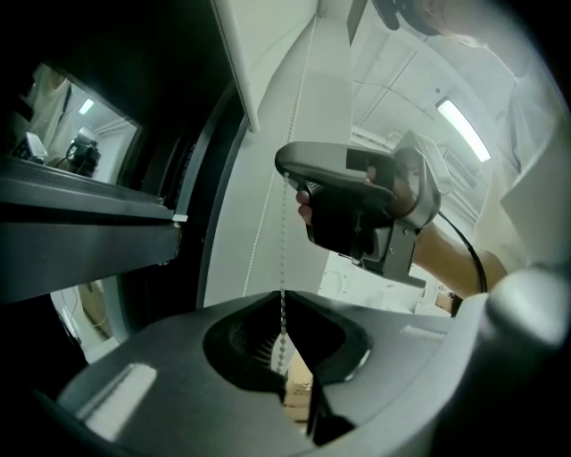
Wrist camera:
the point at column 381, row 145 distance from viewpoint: 146.2 cm
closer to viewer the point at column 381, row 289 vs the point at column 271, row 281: the point at column 271, row 281
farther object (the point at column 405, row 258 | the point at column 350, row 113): the point at column 350, row 113
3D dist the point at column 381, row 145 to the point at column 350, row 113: 189.8 cm
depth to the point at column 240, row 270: 25.3 cm
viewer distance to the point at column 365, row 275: 179.1 cm
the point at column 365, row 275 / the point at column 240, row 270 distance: 212.5 cm
